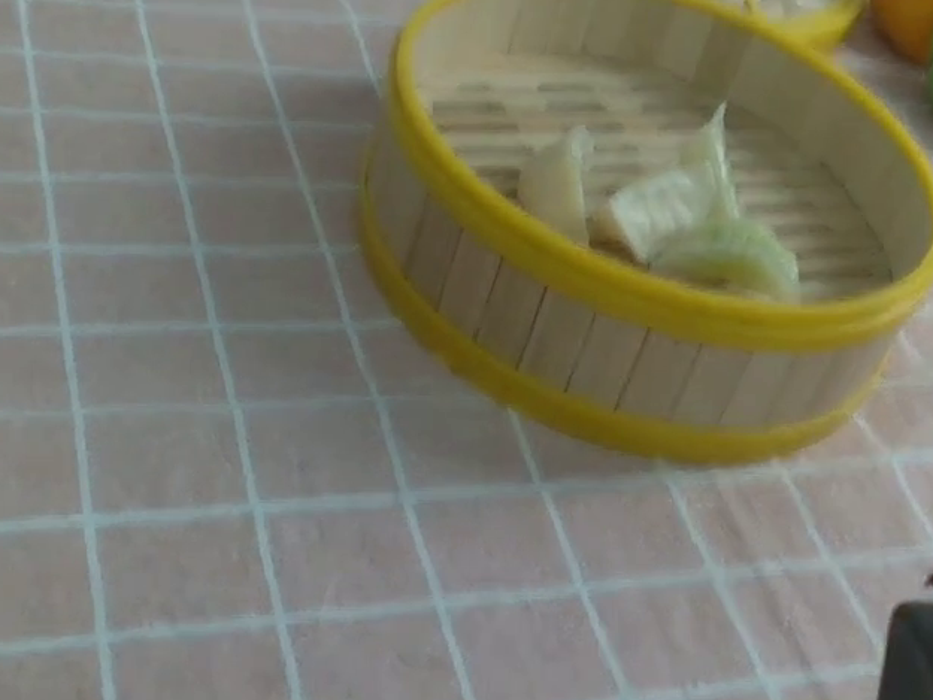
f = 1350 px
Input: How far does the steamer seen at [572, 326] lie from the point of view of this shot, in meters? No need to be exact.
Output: Close to 0.43 m.
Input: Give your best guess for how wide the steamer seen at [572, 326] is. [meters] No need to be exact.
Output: Something like 0.20 m.
